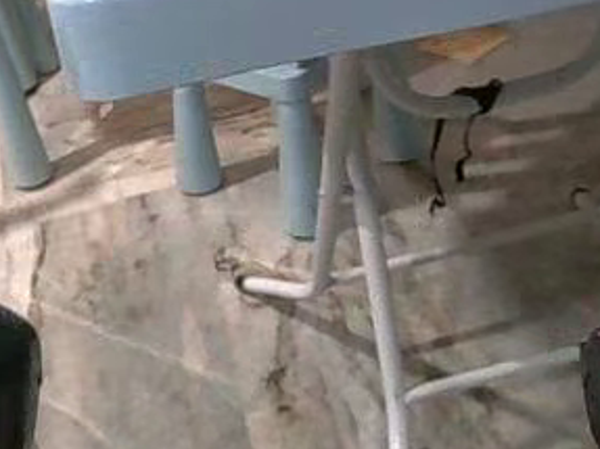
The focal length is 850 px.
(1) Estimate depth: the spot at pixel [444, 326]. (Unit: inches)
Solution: 45.8 inches
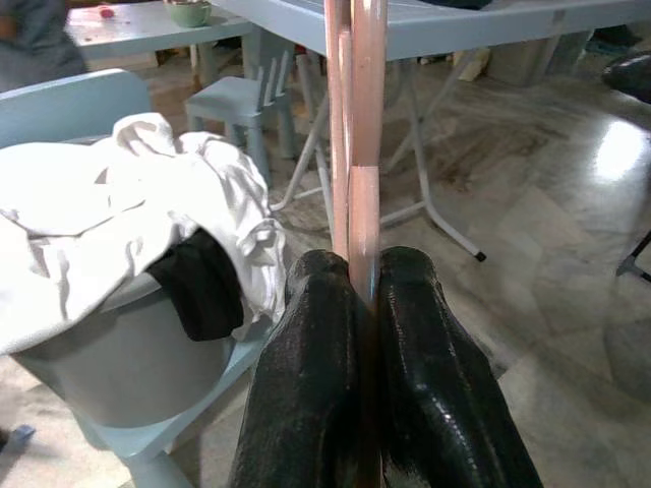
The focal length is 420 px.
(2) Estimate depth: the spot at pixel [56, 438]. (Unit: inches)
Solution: 31.7 inches
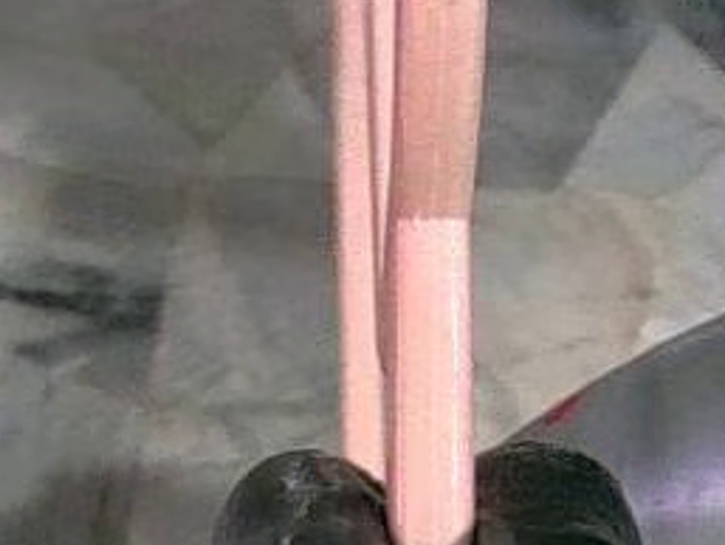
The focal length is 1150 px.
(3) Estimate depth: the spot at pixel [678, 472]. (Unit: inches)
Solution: 11.4 inches
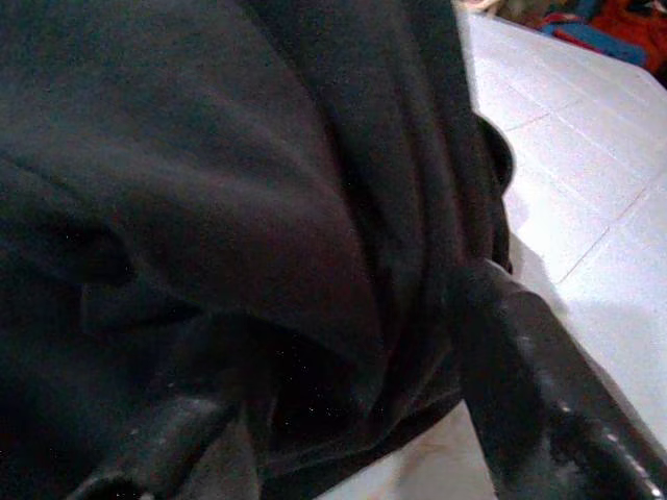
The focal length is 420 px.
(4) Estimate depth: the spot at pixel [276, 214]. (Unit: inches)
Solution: 2.6 inches
